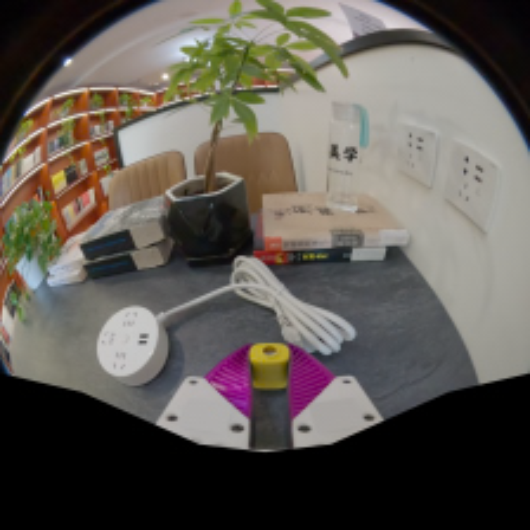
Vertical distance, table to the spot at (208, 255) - 2.4 cm
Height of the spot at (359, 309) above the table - 0.0 cm
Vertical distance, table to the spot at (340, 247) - 2.9 cm
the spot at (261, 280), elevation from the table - 3.3 cm
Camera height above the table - 20.0 cm
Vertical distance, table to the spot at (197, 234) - 6.1 cm
